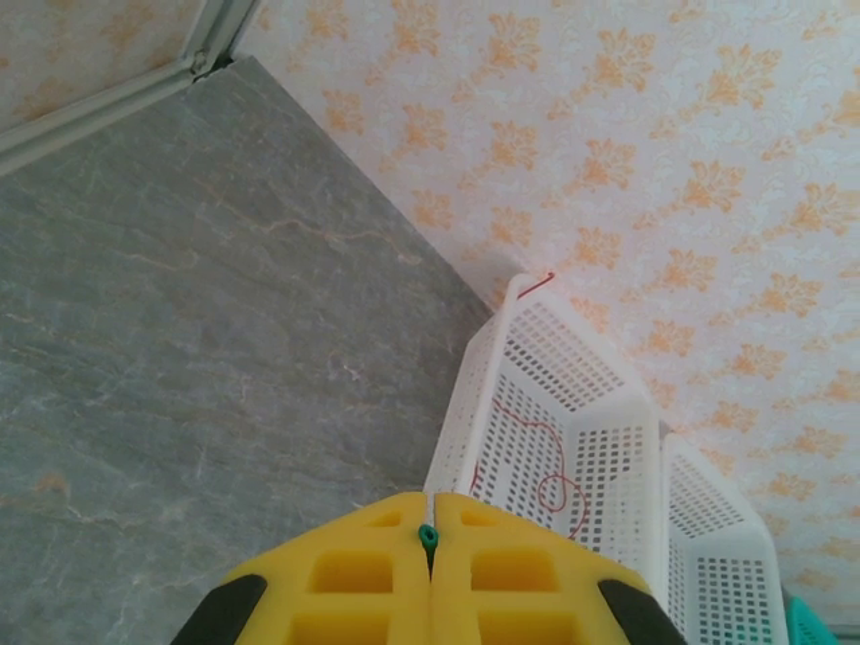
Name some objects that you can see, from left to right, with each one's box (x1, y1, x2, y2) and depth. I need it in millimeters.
1. white plastic basket: [425, 275, 668, 602], 646 mm
2. white plastic basket: [664, 435, 789, 645], 695 mm

